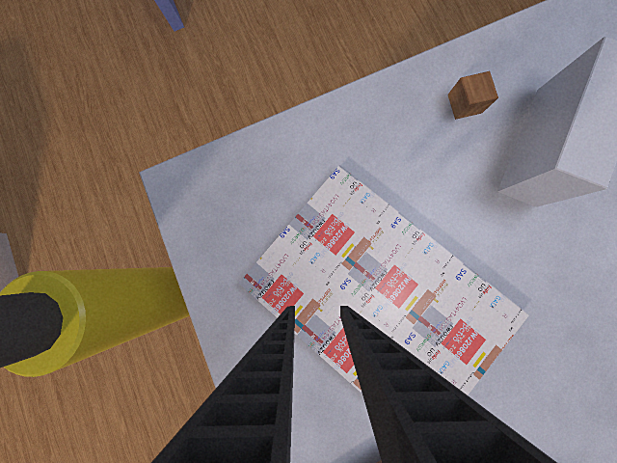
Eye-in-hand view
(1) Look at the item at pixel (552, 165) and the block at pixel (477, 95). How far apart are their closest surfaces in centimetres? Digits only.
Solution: 3.9
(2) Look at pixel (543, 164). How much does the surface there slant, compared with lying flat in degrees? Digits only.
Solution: 90
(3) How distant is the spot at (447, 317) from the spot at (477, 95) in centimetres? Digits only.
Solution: 19.2
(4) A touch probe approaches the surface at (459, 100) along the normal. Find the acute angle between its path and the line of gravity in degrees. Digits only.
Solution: 90
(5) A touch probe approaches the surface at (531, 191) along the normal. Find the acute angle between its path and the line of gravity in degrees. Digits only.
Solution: 90
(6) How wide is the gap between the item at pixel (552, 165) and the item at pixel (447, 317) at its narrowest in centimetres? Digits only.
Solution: 7.5
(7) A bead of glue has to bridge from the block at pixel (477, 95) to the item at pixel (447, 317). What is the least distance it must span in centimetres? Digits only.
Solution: 10.7
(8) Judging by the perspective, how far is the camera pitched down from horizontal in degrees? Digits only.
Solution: 83
